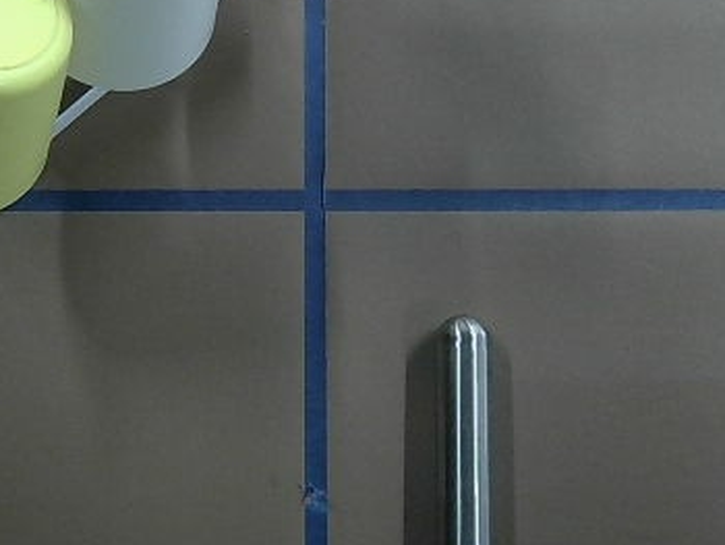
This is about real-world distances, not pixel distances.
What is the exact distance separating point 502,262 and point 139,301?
16.6cm

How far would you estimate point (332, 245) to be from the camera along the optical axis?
44.0cm

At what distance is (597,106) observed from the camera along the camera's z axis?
1.487 feet

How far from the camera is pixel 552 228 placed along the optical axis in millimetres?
449

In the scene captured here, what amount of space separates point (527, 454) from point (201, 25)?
0.239 meters

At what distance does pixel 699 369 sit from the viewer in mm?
452

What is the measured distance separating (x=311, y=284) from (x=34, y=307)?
0.415 feet

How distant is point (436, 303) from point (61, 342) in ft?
0.561

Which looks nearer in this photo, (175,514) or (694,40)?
(175,514)

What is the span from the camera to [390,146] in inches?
17.50

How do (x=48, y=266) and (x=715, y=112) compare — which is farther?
(x=715, y=112)

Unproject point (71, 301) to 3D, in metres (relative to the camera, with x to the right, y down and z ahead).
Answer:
(-0.132, 0.013, 0.429)

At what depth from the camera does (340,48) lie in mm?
445

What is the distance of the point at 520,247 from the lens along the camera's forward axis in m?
0.447

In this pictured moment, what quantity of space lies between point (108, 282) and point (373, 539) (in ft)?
0.544

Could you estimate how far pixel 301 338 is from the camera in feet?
1.435

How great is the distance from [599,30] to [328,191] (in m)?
0.147

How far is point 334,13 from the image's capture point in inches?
17.51

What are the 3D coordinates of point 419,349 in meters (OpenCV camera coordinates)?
(0.025, 0.035, 0.442)

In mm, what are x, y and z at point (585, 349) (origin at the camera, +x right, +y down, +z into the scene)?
(100, 35, 448)
